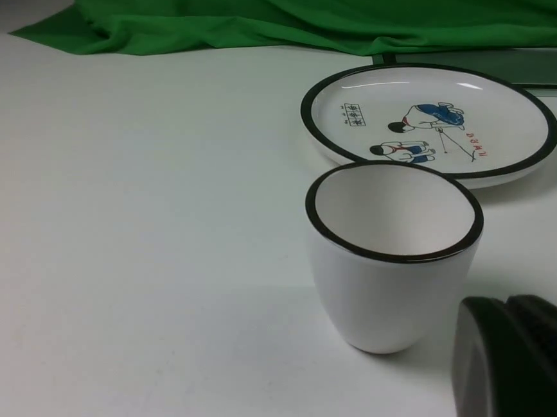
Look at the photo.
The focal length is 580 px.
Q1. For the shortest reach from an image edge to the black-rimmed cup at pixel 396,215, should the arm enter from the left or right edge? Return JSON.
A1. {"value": "right"}

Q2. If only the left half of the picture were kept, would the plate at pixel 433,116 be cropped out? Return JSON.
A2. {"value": "yes"}

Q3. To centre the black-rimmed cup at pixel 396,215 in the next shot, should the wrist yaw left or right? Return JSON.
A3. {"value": "right"}

